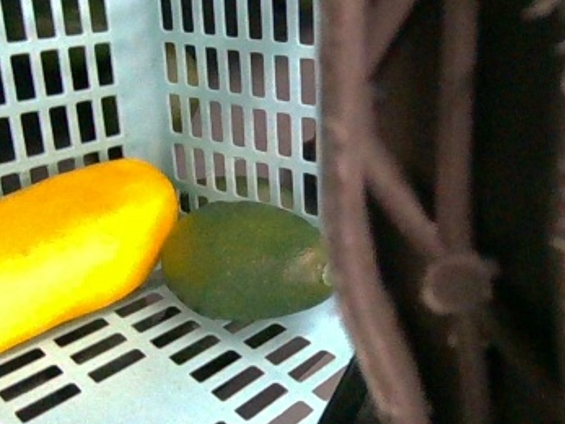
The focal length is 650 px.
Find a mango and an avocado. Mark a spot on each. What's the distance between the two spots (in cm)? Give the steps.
Mango: at (41, 260), depth ~ 26.5 cm
Avocado: at (248, 260), depth ~ 28.7 cm
Offset across the image ~ 8.1 cm
Depth offset = 28.7 - 26.5 = 2.2 cm
Straight-line distance = sqrt(offset across the image**2 + depth offset**2) = sqrt(8.1**2 + 2.2**2) = 8.4 cm
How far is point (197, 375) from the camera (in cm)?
26.5
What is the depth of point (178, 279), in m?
0.297
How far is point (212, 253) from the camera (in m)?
0.292
